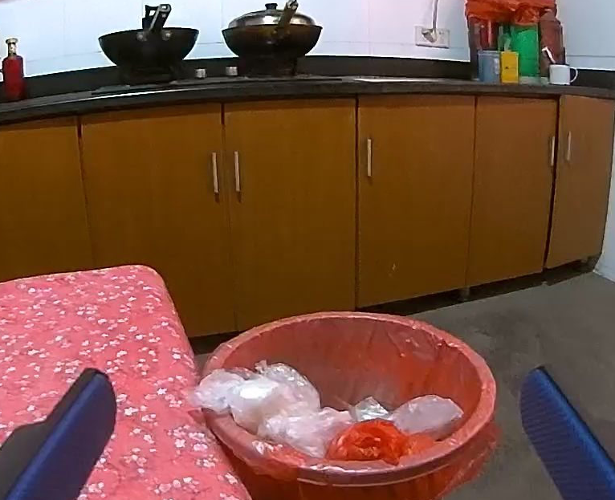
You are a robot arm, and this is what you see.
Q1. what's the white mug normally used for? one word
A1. Drinking

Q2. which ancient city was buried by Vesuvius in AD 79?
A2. Pompeii was buried when Vesuvius erupted in AD 79.

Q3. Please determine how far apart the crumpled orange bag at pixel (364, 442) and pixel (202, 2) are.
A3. 5.6 feet

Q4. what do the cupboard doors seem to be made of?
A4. Wood or wood-effect board

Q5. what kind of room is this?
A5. It looks like a home kitchen.

